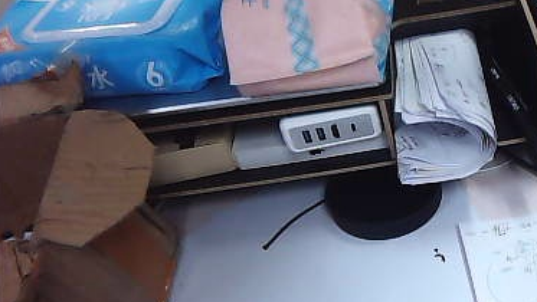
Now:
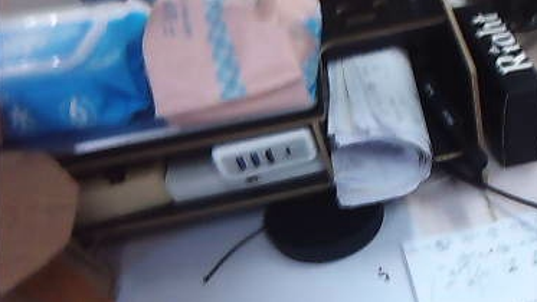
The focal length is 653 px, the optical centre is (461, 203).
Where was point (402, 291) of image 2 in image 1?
[457, 273]
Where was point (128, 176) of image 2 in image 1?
[198, 141]
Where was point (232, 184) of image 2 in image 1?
[296, 156]
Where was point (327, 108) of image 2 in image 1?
[394, 86]
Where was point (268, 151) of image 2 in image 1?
[334, 126]
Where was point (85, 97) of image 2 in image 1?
[162, 61]
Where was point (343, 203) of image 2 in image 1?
[403, 182]
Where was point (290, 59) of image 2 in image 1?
[363, 35]
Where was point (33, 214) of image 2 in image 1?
[111, 172]
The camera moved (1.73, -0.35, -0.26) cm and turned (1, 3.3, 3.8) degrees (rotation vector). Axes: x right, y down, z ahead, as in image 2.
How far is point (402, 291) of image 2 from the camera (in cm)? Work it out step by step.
Match in image 1: (457, 273)
Lens distortion: small
Without the rotation = (457, 273) rotated by (-1, -3.3, -3.8) degrees = (424, 286)
Shift in x = 424 - 402 = 22 px
Pixels from centre = 424 - 461 = -37 px
Depth = (focal length * move right - pixels from centre * move ahead) / shift = (653 * 1.73 - (-37) * (-0.26)) / 22 = (1129.69 - 9.62) / 22 = 1120.07 / 22 = 50.9 cm
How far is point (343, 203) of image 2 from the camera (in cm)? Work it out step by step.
Match in image 1: (403, 182)
Lens distortion: small
Without the rotation = (403, 182) rotated by (-1, -3.3, -3.8) degrees = (364, 198)
Shift in x = 364 - 343 = 21 px
Pixels from centre = 364 - 461 = -97 px
Depth = (focal length * move right - pixels from centre * move ahead) / shift = (653 * 1.73 - (-97) * (-0.26)) / 21 = (1129.69 - 25.22) / 21 = 1104.47 / 21 = 52.6 cm
